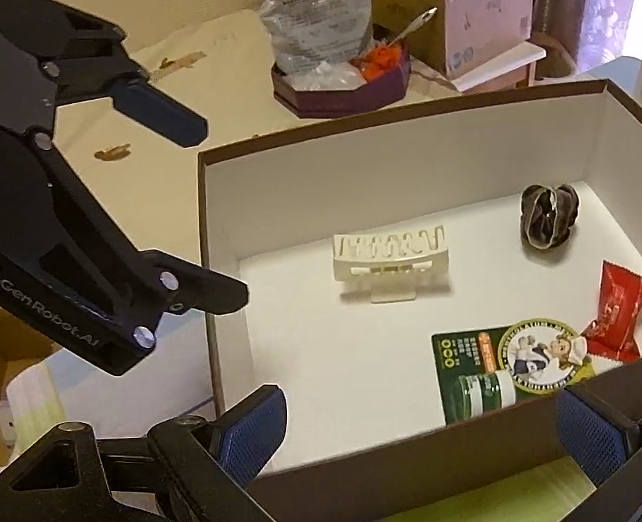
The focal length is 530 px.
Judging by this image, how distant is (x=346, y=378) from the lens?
1.211 feet

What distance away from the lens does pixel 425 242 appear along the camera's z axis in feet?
1.254

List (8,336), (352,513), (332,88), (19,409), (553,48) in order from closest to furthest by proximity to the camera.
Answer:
1. (352,513)
2. (19,409)
3. (8,336)
4. (332,88)
5. (553,48)

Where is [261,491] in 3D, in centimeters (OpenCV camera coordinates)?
(-3.0, 10.3, 22.1)

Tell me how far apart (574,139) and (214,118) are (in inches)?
35.19

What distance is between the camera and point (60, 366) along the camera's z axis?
40.5 centimetres

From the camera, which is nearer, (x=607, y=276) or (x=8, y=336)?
(x=607, y=276)

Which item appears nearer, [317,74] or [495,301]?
[495,301]

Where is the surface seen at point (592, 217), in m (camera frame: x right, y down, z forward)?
(0.243, -0.040, 0.430)

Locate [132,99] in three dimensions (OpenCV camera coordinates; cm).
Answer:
(-8.7, -7.2, 22.1)

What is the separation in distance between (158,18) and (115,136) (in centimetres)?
52.7

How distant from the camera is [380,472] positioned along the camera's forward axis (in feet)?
0.764

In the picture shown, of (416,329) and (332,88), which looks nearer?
(416,329)

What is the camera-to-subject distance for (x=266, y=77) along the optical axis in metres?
1.244

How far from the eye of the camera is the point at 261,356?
0.392 m

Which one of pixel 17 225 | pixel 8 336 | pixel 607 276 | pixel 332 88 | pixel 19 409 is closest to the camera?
pixel 17 225

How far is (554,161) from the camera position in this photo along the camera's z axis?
0.438 m

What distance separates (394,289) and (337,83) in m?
0.747

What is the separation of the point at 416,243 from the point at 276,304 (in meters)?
0.122

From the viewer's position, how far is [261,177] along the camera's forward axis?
397 millimetres

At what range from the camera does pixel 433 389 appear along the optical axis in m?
0.352

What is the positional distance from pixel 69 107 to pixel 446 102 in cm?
130.5

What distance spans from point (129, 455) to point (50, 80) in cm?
14.4
